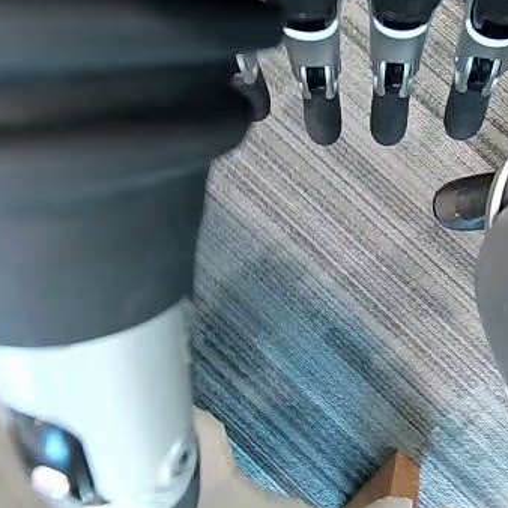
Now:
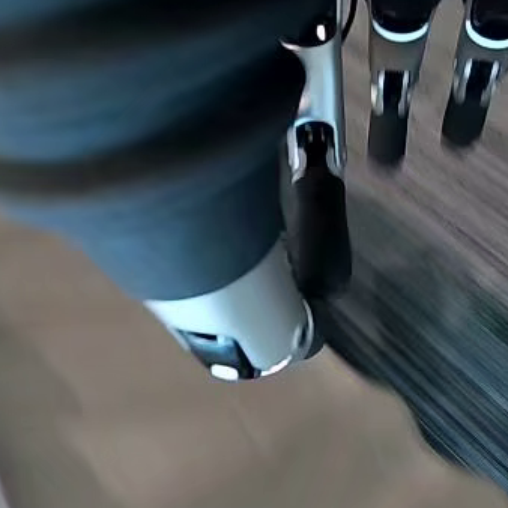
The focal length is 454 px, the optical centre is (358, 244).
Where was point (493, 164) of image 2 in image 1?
[339, 174]
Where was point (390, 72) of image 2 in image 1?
on the gripper
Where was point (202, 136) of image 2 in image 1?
on the gripper
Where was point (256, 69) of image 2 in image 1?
on the gripper
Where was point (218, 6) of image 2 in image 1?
on the gripper
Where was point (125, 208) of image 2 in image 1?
moved
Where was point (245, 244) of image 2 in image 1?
on the gripper
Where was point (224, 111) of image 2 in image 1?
on the gripper
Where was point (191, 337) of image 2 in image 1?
on the gripper
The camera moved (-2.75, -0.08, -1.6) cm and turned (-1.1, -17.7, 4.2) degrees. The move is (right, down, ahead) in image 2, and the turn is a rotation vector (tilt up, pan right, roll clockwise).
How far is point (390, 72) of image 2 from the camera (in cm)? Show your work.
In image 1: it moves with the camera, so can't triangulate
Depth by eye ≈ 14.2 cm
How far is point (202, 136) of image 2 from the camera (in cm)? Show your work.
In image 1: it moves with the camera, so can't triangulate
Depth by eye ≈ 6.4 cm
